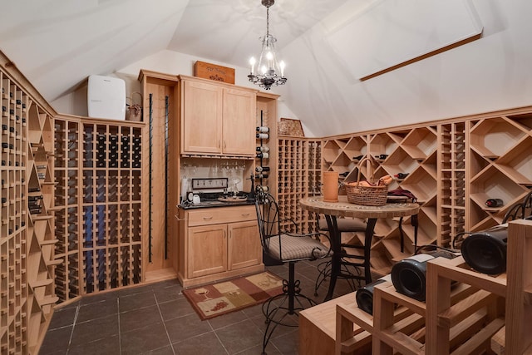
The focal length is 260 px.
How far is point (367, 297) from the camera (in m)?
1.00
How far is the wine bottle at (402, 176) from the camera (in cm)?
303.9
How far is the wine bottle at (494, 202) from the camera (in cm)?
231.2
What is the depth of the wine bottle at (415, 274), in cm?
84.5
